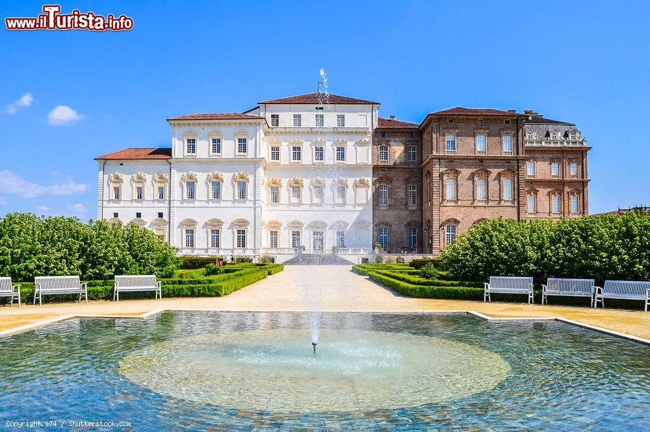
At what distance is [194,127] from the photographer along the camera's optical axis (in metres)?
40.7

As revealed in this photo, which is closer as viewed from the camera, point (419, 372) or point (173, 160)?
point (419, 372)

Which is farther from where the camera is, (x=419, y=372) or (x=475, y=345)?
(x=475, y=345)

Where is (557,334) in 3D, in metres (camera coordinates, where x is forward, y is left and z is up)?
(8.75, -4.11, -2.10)

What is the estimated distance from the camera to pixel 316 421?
4.45m

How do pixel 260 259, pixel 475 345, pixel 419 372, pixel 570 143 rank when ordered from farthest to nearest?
pixel 570 143, pixel 260 259, pixel 475 345, pixel 419 372

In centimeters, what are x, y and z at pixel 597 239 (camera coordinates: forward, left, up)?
(1392, -767, -65)

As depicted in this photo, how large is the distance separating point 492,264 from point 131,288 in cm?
1078

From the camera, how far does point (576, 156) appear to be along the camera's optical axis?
45969mm

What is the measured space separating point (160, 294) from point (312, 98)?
31.6m

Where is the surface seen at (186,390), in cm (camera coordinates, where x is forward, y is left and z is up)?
(536, 149, -189)

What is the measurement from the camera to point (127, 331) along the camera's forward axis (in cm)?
884

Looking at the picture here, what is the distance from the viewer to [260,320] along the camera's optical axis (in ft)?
34.2

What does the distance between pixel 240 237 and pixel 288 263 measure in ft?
16.3

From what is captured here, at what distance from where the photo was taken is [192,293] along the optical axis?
14633mm

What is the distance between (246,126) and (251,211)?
690 cm

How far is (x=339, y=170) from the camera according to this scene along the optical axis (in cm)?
4244

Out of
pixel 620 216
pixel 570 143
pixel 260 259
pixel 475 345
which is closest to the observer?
pixel 475 345

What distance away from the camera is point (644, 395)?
529cm

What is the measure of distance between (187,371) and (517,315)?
7.74m

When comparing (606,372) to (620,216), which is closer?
(606,372)

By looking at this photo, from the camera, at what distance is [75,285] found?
13.6 metres

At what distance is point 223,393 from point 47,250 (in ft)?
37.7
